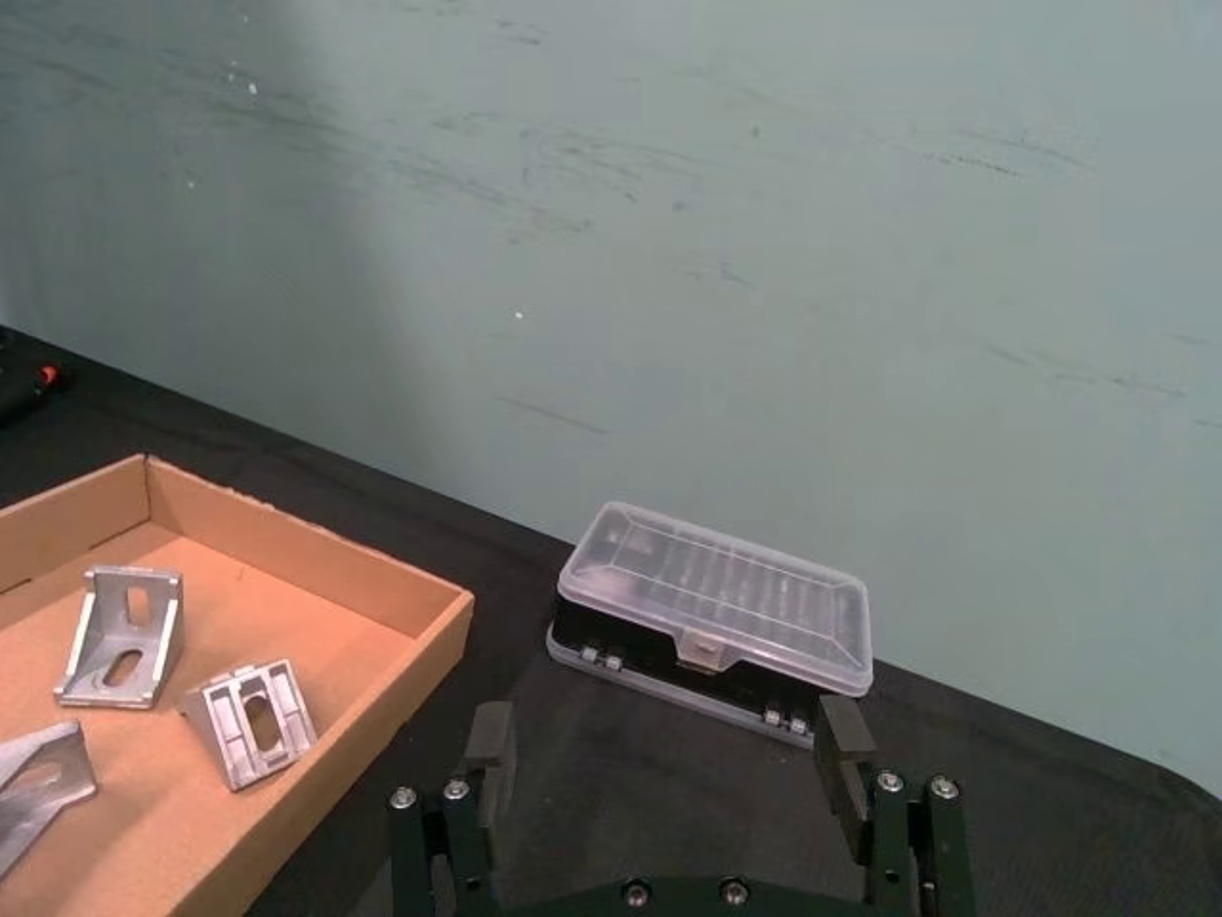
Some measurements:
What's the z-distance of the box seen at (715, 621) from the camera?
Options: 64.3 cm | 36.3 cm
36.3 cm

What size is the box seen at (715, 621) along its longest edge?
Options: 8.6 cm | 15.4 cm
15.4 cm

